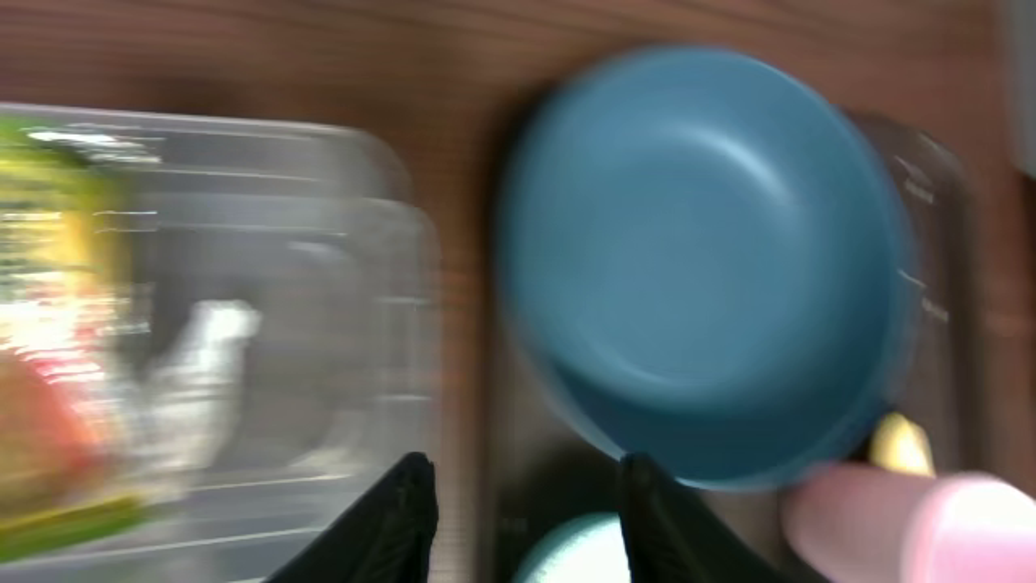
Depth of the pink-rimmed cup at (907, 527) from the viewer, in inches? 8.2in
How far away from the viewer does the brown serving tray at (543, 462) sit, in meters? 0.261m
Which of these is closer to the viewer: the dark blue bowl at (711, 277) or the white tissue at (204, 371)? the white tissue
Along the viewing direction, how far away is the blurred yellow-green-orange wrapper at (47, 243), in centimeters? 15.4cm
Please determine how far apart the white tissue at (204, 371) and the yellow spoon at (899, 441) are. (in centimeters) 35.1cm
